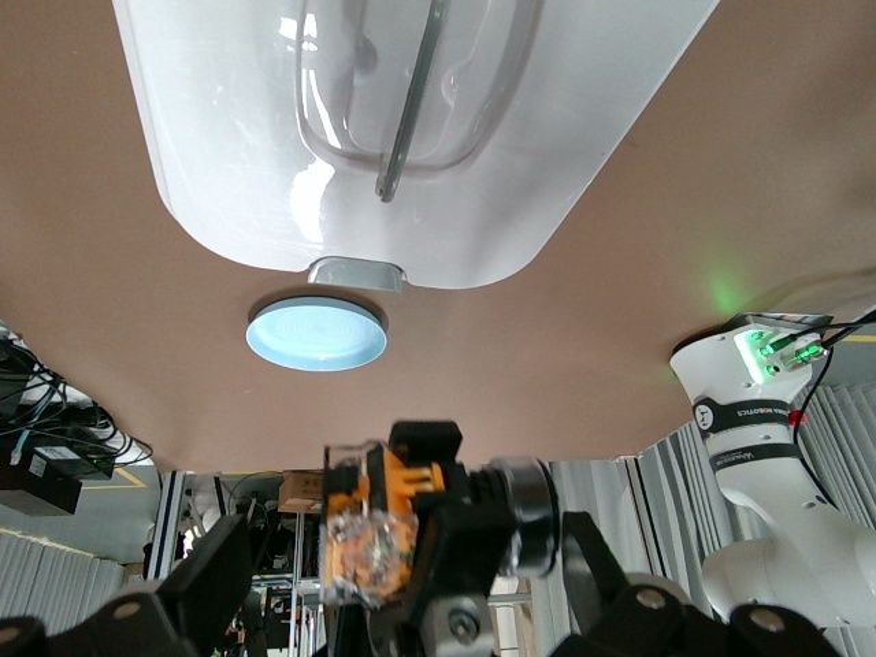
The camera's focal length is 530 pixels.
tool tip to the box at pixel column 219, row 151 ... 0.21 meters
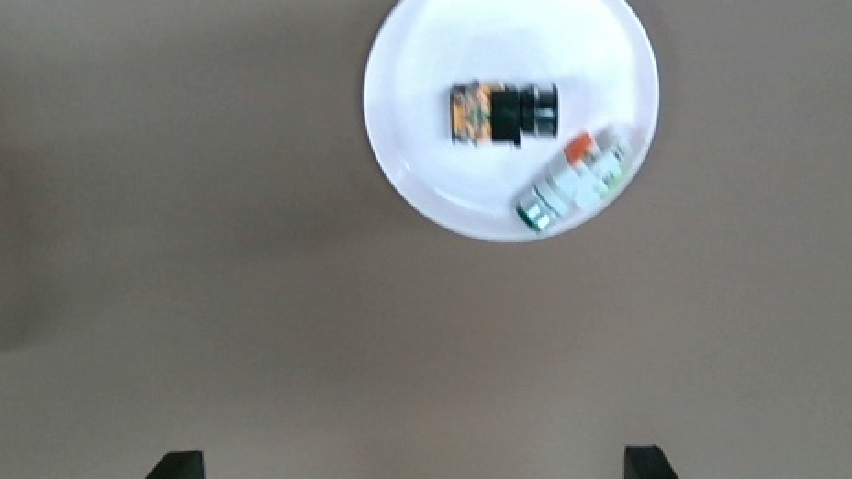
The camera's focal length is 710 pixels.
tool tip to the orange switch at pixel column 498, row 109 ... 0.30 meters
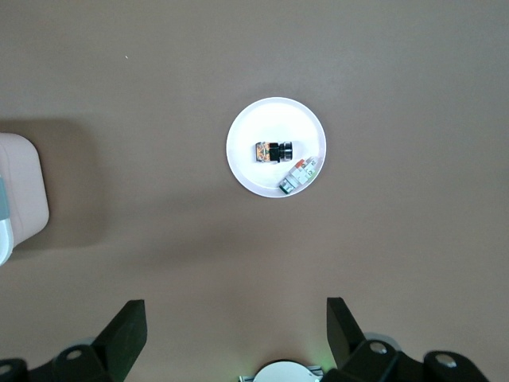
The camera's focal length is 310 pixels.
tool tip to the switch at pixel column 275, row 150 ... 0.42 meters
